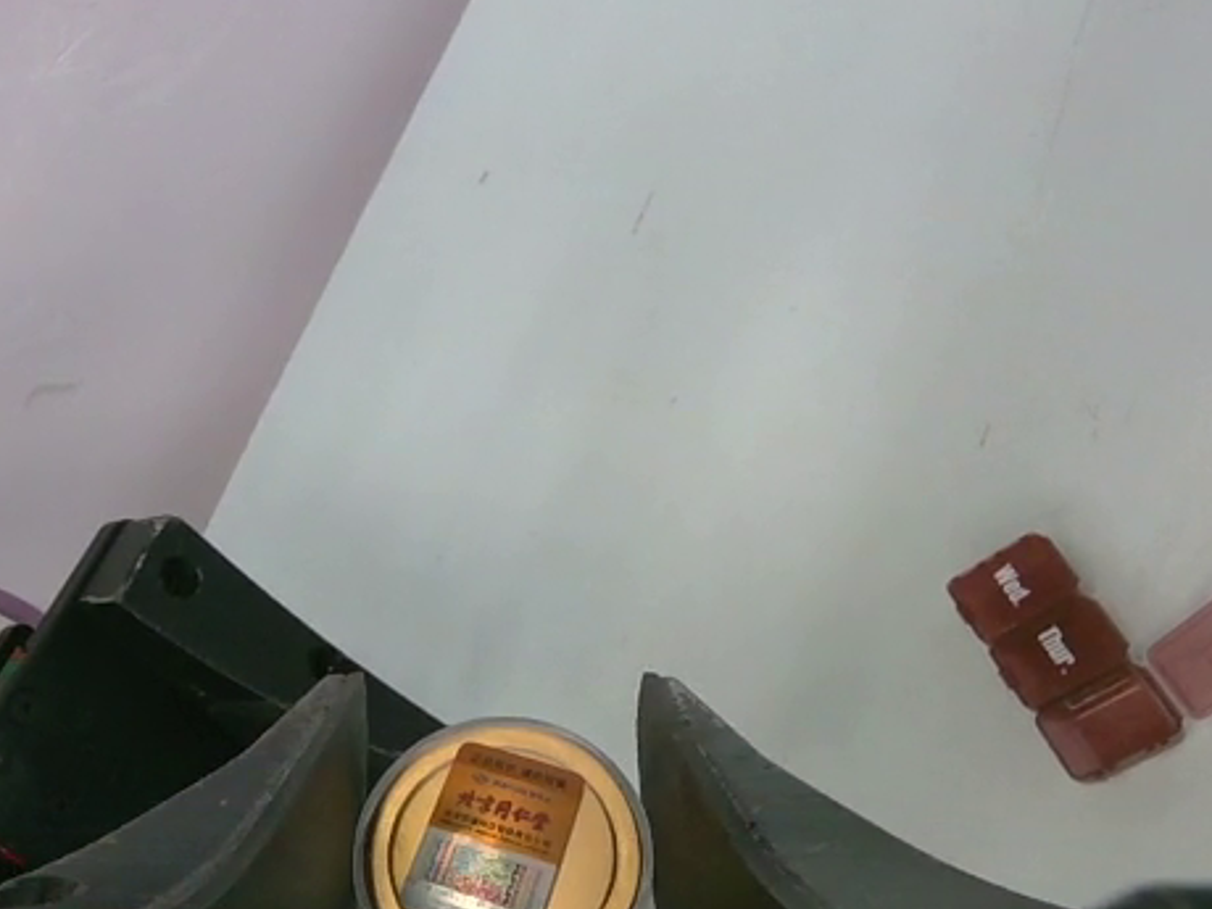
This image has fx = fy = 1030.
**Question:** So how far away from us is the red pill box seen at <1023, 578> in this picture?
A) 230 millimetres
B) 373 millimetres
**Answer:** B

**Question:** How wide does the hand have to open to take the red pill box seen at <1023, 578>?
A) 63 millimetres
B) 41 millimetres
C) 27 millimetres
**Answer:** C

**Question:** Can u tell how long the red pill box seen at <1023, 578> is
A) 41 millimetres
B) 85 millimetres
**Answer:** A

